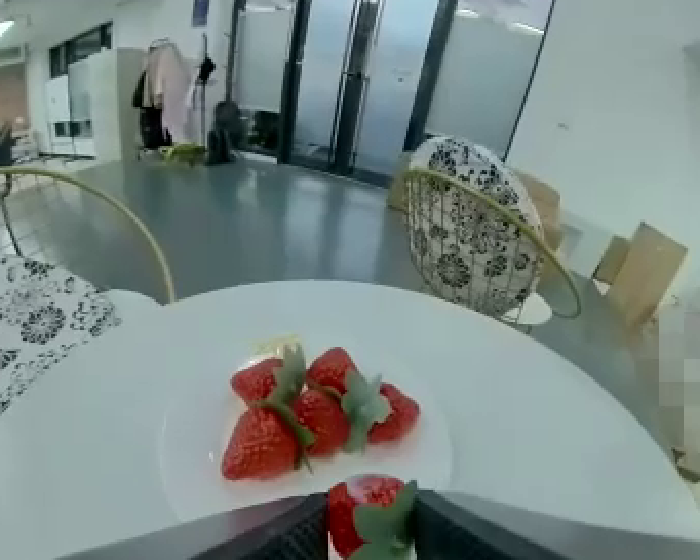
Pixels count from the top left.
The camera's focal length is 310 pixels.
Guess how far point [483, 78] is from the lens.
2781 millimetres

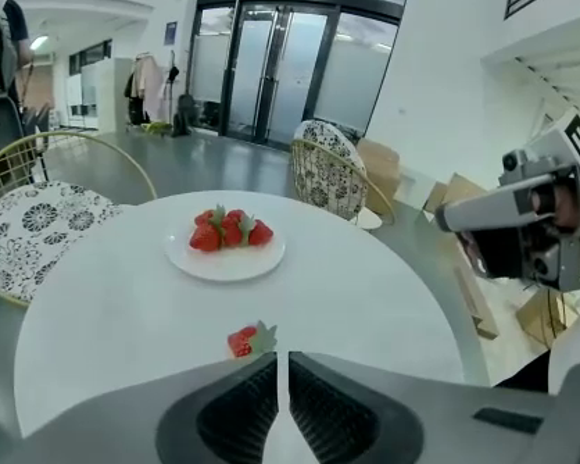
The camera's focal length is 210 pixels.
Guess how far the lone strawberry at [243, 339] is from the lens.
137 millimetres

